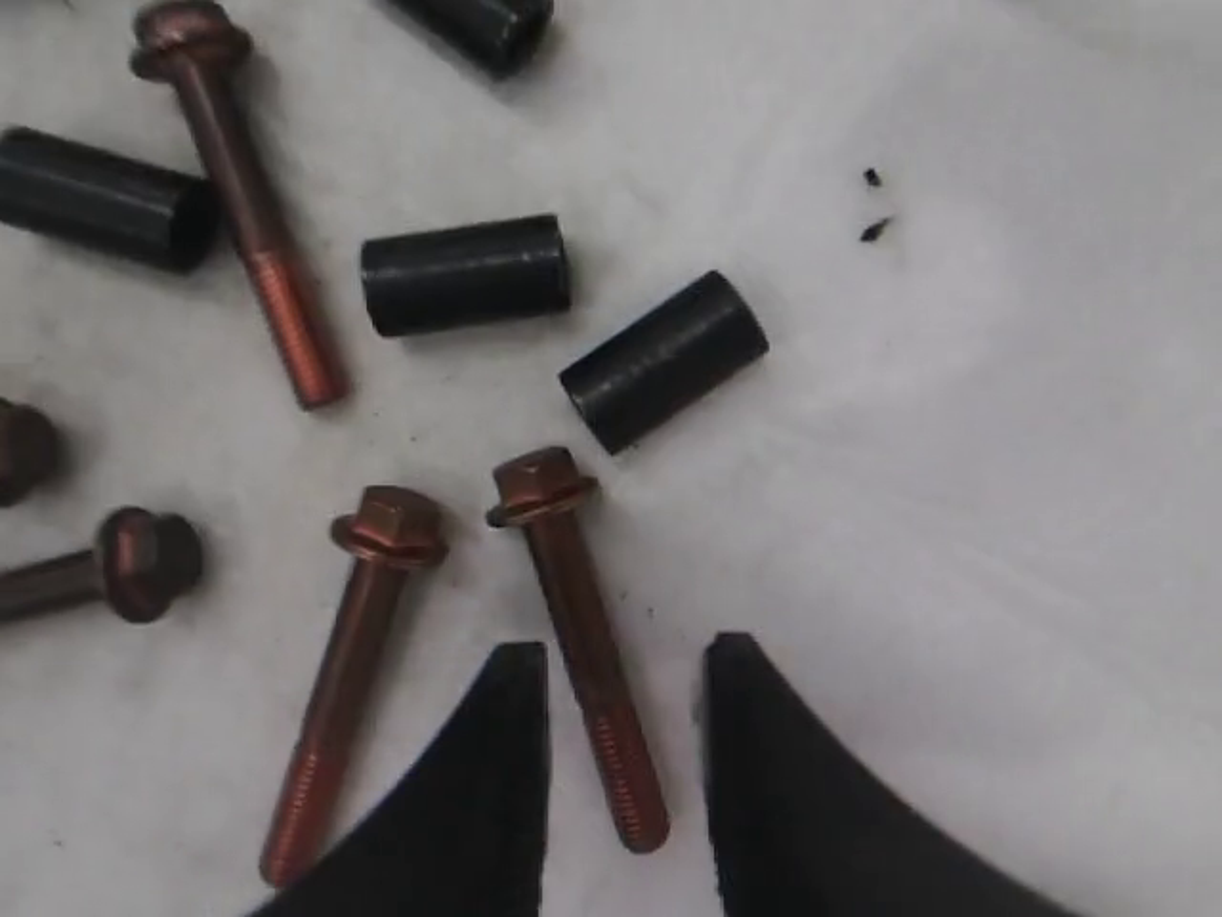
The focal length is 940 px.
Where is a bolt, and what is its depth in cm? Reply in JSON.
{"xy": [564, 574], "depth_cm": 15.6}
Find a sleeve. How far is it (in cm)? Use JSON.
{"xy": [661, 360], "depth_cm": 14.9}
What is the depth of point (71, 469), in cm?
16.6
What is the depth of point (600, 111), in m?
0.162
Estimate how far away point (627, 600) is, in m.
0.166
